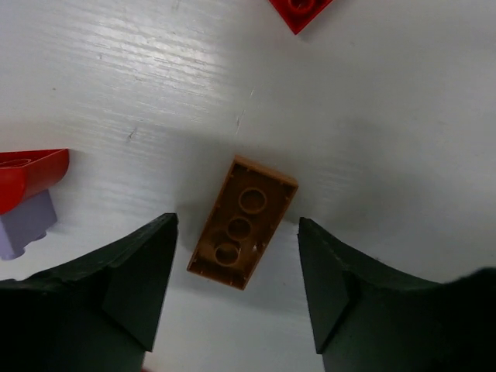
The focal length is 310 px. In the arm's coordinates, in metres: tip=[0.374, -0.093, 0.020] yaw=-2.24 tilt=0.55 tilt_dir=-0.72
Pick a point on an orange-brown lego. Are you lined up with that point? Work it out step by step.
Orange-brown lego: pixel (256, 195)
Going straight down, the gripper lands at: (235, 222)
Offset right in the image ~ 0.010 m
Offset up in the image ~ 0.015 m
Image right, in the arm's axes = (cos(yaw), sin(yaw)) = (cos(-2.24), sin(-2.24)) = (-0.620, -0.784)
Image up, in the arm's axes = (-sin(yaw), cos(yaw)) = (0.784, -0.620)
Move = offset right * image right + offset up * image up = 0.010 * (-0.620, -0.784) + 0.015 * (0.784, -0.620) = (0.006, -0.017) m
Target = tip + move = (0.374, -0.093) + (0.006, -0.017) = (0.380, -0.110) m
Distance to move = sqrt(0.006**2 + (-0.017)**2) = 0.018 m
Lined up (within 0.02 m)? 0.018 < 0.02, so yes
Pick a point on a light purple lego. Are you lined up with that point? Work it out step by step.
Light purple lego: pixel (25, 224)
Going straight down, the gripper lands at: (235, 222)
Offset right in the image ~ -0.095 m
Offset up in the image ~ 0.005 m
Image right, in the arm's axes = (cos(yaw), sin(yaw)) = (cos(-2.24), sin(-2.24)) = (-0.620, -0.784)
Image up, in the arm's axes = (-sin(yaw), cos(yaw)) = (0.784, -0.620)
Move = offset right * image right + offset up * image up = -0.095 * (-0.620, -0.784) + 0.005 * (0.784, -0.620) = (0.063, 0.071) m
Target = tip + move = (0.374, -0.093) + (0.063, 0.071) = (0.437, -0.022) m
Distance to move = sqrt(0.063**2 + 0.071**2) = 0.095 m
Lined up (within 0.02 m)? 0.095 >= 0.02, so no
